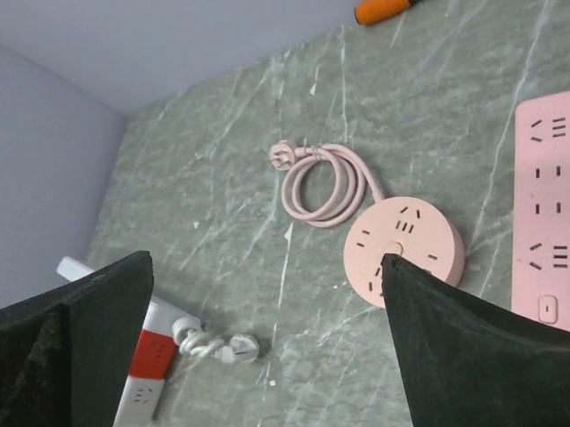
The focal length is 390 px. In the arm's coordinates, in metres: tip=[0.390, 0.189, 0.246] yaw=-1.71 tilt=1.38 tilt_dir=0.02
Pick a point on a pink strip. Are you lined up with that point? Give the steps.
Pink strip: at (550, 209)
Going straight down, the gripper lands at: (455, 333)
Offset right in the image ≈ 0.089 m
Offset up in the image ≈ 0.074 m
Image right, in the arm's axes = (cos(yaw), sin(yaw)) = (cos(-1.71), sin(-1.71)) = (-0.139, -0.990)
Image up, in the arm's axes = (-sin(yaw), cos(yaw)) = (0.990, -0.139)
Move = offset right × image right + offset up × image up = 0.089 × (-0.139, -0.990) + 0.074 × (0.990, -0.139) = (0.061, -0.098) m
Goal = tip + move = (0.390, 0.189) + (0.061, -0.098) = (0.451, 0.091) m
Length of the move = √(0.061² + (-0.098)²) = 0.115 m
Lined up (within 0.02 m)? 0.115 ≥ 0.02, so no
